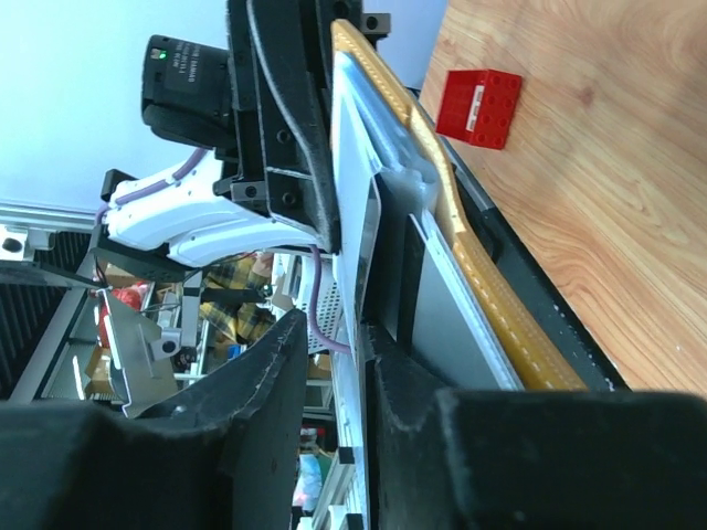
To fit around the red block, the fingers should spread 6.5 centimetres.
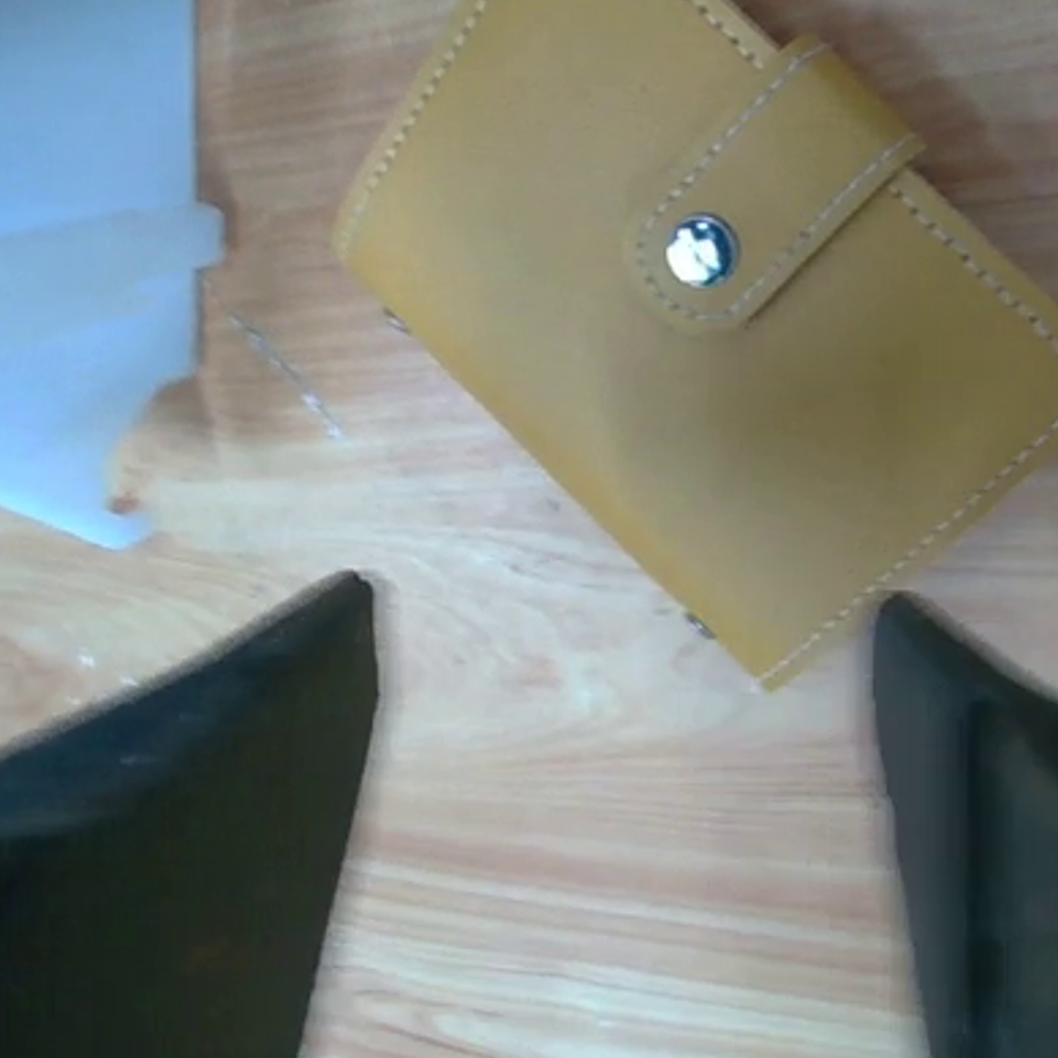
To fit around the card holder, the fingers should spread 10.3 centimetres.
